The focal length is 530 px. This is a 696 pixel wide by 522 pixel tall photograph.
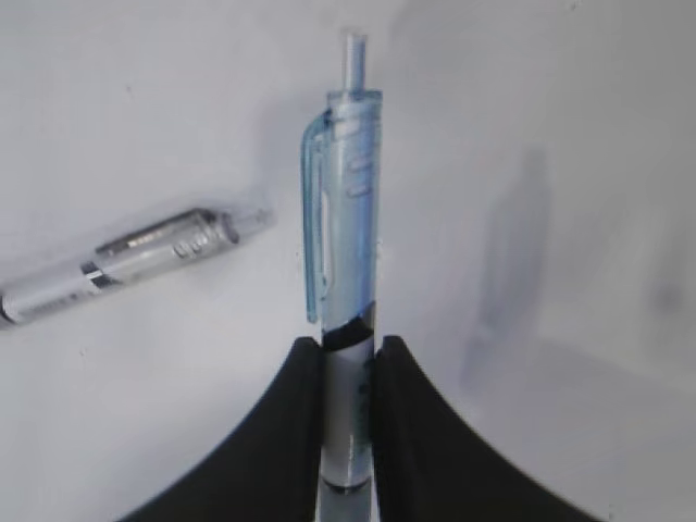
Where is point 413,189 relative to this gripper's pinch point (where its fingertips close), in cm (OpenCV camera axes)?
(2.3, -4.3, 6.2)

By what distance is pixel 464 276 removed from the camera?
18.7cm

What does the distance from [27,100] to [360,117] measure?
0.14 m

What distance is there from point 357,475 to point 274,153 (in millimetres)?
109

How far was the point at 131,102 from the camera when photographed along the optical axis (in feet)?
0.60

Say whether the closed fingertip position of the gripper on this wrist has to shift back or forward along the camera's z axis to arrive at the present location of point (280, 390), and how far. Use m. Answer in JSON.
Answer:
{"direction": "back", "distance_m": 0.029}

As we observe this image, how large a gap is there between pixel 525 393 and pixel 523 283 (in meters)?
0.04

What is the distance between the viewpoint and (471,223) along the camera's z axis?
0.18 meters

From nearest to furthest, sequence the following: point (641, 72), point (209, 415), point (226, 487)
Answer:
1. point (226, 487)
2. point (641, 72)
3. point (209, 415)

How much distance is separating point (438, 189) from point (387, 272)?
0.03 metres

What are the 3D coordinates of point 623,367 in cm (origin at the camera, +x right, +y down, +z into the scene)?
(9.7, 4.5, 19.0)

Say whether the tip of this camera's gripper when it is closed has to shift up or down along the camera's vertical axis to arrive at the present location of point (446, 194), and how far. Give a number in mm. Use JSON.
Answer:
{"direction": "up", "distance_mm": 41}

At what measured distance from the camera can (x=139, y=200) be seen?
0.19 meters

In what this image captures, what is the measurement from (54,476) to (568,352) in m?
0.20

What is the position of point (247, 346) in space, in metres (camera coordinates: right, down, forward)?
(-0.038, 0.039, 0.195)

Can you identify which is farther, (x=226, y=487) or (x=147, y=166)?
(x=147, y=166)

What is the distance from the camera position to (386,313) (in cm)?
19.1

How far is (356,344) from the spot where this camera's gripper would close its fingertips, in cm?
1.3

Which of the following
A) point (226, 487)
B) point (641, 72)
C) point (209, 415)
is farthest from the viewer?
point (209, 415)

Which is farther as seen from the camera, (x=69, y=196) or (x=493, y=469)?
(x=69, y=196)

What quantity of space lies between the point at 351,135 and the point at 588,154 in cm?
11.2

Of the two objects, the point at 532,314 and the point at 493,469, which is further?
the point at 532,314

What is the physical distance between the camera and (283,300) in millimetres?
191

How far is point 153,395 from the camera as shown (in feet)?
0.66

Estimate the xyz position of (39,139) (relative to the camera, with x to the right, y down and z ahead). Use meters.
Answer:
(-0.108, -0.035, 0.187)

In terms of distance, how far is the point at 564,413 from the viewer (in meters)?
0.19

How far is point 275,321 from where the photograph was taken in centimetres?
19.3
